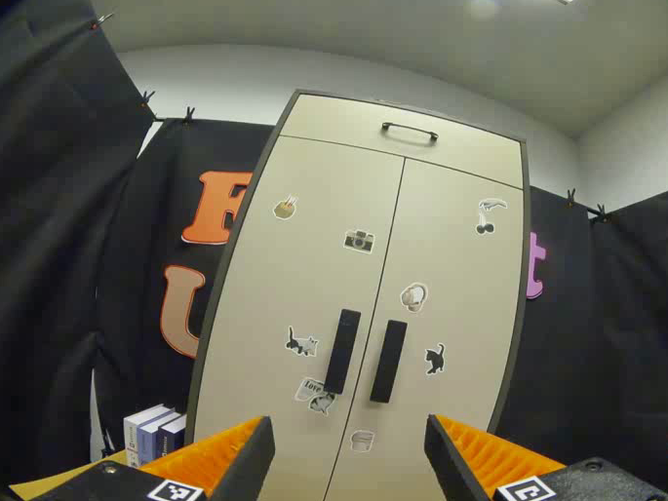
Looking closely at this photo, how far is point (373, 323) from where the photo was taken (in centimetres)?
47.3

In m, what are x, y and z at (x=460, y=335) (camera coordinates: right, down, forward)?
(0.206, 0.157, 0.461)

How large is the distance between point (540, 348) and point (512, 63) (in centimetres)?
209.1

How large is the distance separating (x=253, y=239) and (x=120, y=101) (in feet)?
2.958

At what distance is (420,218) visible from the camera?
0.521 meters

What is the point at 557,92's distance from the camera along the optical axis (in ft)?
5.185

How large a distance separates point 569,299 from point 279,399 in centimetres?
107.9

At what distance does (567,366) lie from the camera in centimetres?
83.4

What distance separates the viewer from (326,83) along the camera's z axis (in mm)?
1763

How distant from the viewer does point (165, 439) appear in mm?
422

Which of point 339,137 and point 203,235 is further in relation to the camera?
point 203,235

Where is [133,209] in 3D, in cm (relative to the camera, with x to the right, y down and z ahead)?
(-71.1, -17.6, 93.3)

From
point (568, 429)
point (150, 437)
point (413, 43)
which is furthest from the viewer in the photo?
point (413, 43)

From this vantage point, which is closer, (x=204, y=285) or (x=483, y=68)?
(x=204, y=285)

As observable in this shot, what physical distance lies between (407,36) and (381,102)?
1.683 meters

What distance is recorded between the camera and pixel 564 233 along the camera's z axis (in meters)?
0.984

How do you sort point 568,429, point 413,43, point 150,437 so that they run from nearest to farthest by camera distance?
point 150,437 < point 568,429 < point 413,43

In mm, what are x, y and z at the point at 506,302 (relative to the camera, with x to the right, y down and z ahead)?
(297, 99, 471)

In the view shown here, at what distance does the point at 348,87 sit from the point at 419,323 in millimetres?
1898

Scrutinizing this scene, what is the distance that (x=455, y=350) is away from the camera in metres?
0.455

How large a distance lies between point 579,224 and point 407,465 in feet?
3.957

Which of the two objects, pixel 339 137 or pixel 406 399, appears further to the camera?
pixel 339 137

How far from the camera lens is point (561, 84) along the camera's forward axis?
1493mm
